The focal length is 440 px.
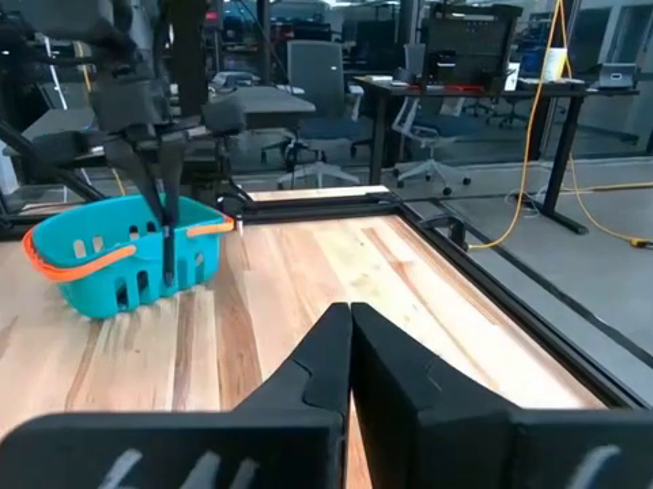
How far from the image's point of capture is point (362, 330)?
88mm

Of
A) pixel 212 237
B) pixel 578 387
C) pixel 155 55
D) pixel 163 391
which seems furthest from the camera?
pixel 212 237

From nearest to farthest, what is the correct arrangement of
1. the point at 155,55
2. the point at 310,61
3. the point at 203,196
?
the point at 155,55
the point at 203,196
the point at 310,61

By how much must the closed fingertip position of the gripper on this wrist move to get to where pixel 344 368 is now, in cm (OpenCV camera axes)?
(-0.3, 0.1, -3.9)

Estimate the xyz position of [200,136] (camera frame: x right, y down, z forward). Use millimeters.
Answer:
(-124, -107, 430)

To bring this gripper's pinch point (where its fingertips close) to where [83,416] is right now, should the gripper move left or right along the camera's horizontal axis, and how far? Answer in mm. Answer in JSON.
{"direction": "left", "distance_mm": 26}

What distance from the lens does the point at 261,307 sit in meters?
0.567

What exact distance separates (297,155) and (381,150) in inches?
27.79

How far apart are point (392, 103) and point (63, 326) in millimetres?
3251

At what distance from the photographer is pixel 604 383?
44.8cm

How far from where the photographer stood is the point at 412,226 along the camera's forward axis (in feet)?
2.712

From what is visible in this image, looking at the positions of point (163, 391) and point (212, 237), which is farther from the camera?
point (212, 237)

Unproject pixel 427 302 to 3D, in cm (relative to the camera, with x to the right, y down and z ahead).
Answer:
(13.5, 7.7, 59.5)

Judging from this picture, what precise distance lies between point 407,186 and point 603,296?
5.803 feet

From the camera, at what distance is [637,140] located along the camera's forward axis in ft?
15.926

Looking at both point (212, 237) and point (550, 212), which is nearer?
point (212, 237)

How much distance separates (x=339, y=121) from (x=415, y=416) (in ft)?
11.710

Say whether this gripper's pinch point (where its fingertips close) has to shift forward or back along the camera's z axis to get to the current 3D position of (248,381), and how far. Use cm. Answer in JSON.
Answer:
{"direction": "forward", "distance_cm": 33.7}

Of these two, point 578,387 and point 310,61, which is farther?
point 310,61

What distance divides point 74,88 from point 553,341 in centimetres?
385.5

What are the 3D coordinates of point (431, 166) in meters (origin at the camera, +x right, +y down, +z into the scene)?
(0.849, -0.634, 3.600)

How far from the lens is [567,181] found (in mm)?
4098

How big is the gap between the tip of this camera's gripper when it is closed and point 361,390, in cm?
2.3

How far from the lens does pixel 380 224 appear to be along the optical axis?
32.85 inches

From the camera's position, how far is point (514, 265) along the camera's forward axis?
8.435 feet

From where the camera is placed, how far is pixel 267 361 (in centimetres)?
47.3

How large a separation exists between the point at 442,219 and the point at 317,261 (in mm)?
251
